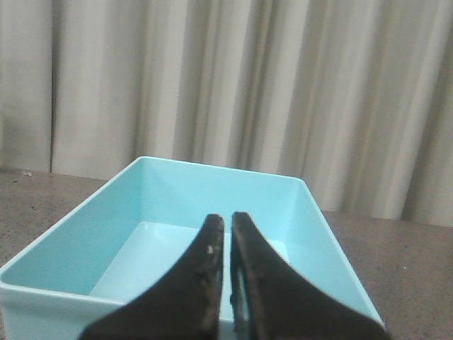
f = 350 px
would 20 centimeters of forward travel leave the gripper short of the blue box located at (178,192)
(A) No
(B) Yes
(B) Yes

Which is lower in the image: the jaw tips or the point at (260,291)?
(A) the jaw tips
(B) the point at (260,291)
(B) the point at (260,291)

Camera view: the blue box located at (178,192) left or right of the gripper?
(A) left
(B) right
(A) left

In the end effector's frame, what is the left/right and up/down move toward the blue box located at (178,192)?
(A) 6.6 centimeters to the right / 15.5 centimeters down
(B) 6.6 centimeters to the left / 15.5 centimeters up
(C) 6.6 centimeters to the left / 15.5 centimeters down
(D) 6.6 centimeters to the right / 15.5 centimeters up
(C) 6.6 centimeters to the left / 15.5 centimeters down

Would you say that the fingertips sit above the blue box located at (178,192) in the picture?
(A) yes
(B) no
(B) no

